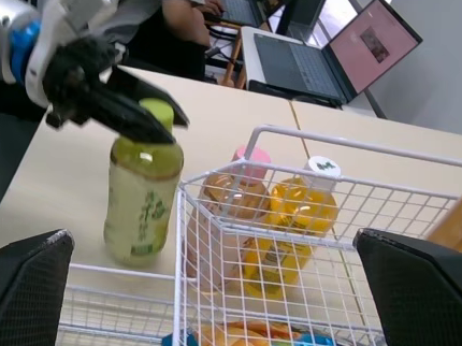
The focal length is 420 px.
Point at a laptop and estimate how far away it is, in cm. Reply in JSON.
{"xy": [330, 74], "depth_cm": 113.5}
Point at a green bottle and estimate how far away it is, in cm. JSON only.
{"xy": [144, 169], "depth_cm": 32.1}
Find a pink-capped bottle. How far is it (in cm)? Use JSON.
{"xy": [230, 200], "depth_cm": 26.2}
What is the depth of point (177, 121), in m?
0.35
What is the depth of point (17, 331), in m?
0.07
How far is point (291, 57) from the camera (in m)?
1.17
